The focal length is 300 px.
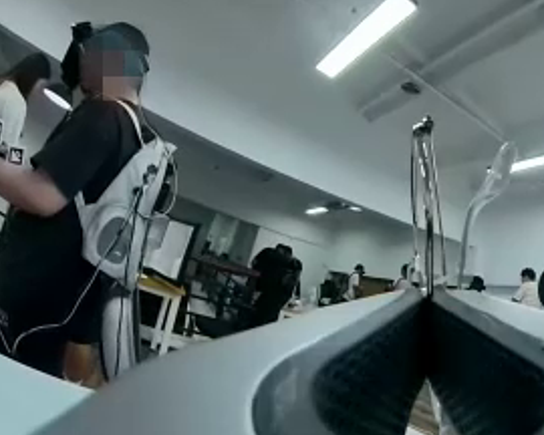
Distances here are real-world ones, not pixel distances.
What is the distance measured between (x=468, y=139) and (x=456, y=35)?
1.656 meters

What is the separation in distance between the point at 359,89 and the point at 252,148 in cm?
149.7

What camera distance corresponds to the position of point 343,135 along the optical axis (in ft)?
12.857

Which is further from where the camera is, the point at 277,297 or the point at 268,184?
the point at 268,184

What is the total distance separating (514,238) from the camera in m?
3.828

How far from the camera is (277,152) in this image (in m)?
3.694

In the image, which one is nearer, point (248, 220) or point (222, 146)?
point (222, 146)

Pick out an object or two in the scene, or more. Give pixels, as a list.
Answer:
- glasses (418,200)

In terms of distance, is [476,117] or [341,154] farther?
[341,154]

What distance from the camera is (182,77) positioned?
11.200 feet

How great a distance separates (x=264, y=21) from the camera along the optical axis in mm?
3244

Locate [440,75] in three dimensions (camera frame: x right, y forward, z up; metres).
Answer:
(1.675, 2.623, 1.490)

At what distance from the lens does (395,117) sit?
358.9 cm

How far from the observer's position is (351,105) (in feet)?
12.780

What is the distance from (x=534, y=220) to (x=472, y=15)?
136.96 inches

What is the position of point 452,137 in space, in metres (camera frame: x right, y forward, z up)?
(2.339, 3.477, 1.022)

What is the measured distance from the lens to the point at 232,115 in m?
3.563

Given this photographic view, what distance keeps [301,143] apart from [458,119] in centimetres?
201.1
